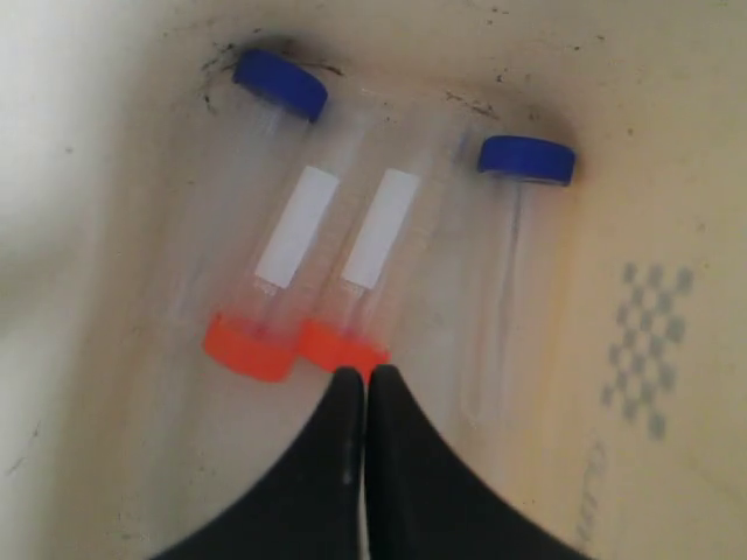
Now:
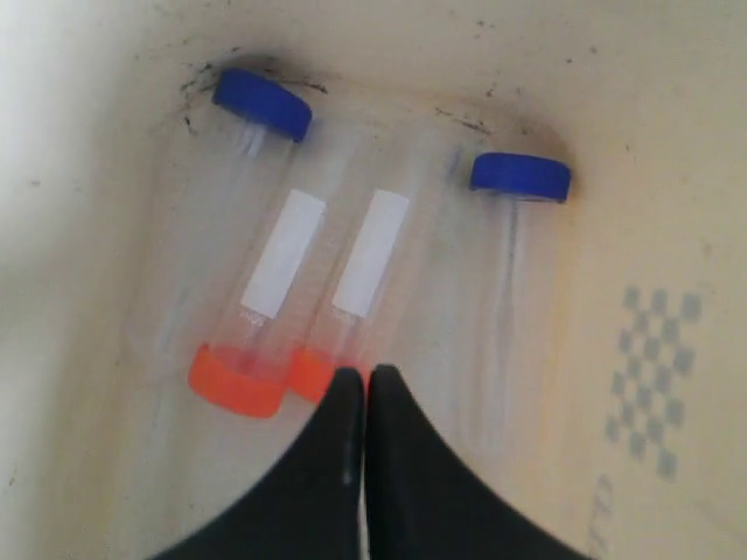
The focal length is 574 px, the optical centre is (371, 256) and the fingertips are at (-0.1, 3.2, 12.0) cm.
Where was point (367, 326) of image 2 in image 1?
[374, 298]
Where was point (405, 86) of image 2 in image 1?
[418, 70]
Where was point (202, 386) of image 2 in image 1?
[216, 351]
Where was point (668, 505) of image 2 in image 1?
[657, 464]
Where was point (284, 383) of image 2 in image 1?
[295, 350]
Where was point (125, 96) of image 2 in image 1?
[151, 72]
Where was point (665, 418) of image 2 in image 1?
[657, 383]
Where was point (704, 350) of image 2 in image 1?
[695, 319]
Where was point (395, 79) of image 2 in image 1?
[409, 63]
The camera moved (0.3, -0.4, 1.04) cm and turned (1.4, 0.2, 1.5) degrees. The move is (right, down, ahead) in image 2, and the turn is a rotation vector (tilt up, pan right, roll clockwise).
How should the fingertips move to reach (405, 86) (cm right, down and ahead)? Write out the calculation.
Match in image 1: (418, 70)
Lens distortion: small
With the camera's turn undone = (418, 70) rotated by (-1.4, -0.2, -1.5) degrees = (411, 84)
Disparity in x = 411 - 405 = 6 px, too small to triangulate
Depth ≈ 21.1 cm
Right of the camera = (x - centre x) × depth / focal length = (405 - 371) × 21.1 / 574 = 1.2 cm
Down from the camera = (y - centre y) × depth / focal length = (86 - 256) × 21.1 / 574 = -6.2 cm
From the fingertips = (right, down, depth) - fingertips = (1.2, -6.2, 21.1) - (-0.1, 3.2, 12.0) = (1.3, -9.4, 9.1) cm
Is that point where the fingertips would close? no
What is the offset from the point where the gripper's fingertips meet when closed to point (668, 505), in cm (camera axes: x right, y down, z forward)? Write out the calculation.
Match in image 1: (657, 464)
Lens distortion: small
With the camera's turn undone = (657, 464) rotated by (-1.4, -0.2, -1.5) degrees = (663, 472)
Disparity in y = 472 - 505 = -33 px
Pixels from centre = 472 - 256 = 216 px
Depth = (focal length × move down - pixels from centre × move ahead) / disparity = (574 × (-0.4) - 216 × 1.04) / (-33) = (-229.6 - 224.64) / (-33) = -454.24 / (-33) = 13.8 cm
Right of the camera ≈ 7.0 cm
Down from the camera ≈ 5.9 cm
From the fingertips = (right, down, depth) - fingertips = (7.0, 5.9, 13.8) - (-0.1, 3.2, 12.0) = (7.1, 2.7, 1.8) cm
Is that point where the fingertips would close? no
